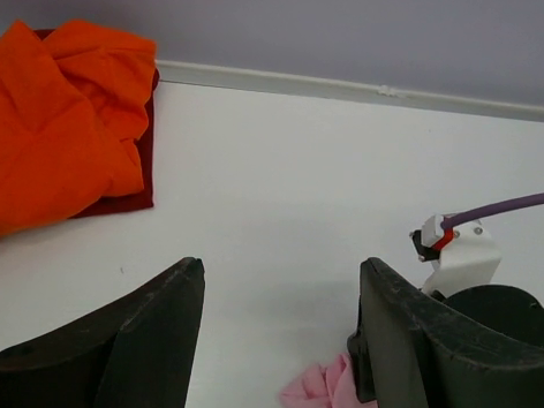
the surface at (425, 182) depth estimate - 55 cm
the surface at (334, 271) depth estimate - 48 cm
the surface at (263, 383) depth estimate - 41 cm
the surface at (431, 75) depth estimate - 61 cm
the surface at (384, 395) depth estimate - 11 cm
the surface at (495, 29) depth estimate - 53 cm
